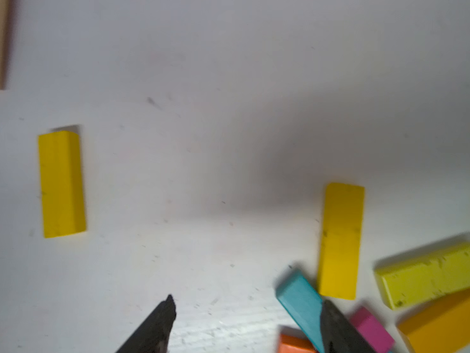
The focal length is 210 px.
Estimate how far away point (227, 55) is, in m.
0.21
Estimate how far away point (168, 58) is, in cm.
21.1
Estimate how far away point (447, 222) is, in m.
0.20
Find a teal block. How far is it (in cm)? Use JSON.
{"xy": [300, 299], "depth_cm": 18.0}
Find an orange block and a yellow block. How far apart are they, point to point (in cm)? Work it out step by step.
Orange block: pixel (296, 349), depth ≈ 18.1 cm
Yellow block: pixel (342, 215), depth ≈ 18.4 cm
Offset across the image ≈ 11.3 cm
Depth offset = 18.4 − 18.1 = 0.3 cm
Total distance = √(offset across the image² + depth offset²) = √(11.3² + 0.3²) = 11.3 cm
